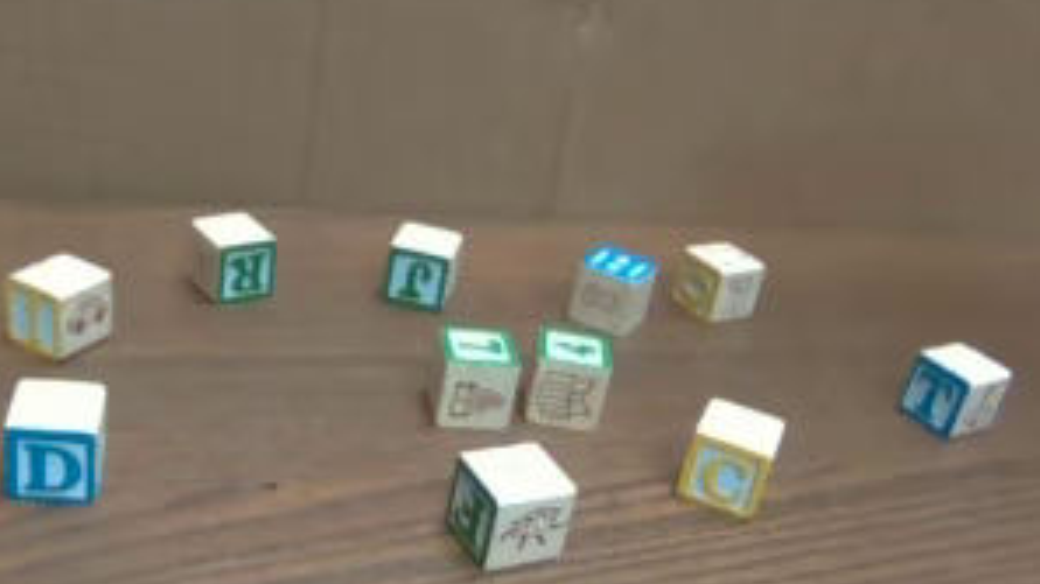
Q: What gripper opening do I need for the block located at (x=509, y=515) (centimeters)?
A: 4.2 cm
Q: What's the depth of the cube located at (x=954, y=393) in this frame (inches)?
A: 19.8 in
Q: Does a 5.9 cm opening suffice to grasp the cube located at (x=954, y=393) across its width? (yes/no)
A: Yes
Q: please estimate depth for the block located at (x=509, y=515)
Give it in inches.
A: 14.7 in
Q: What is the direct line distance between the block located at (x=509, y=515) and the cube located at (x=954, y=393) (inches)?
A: 9.9 in
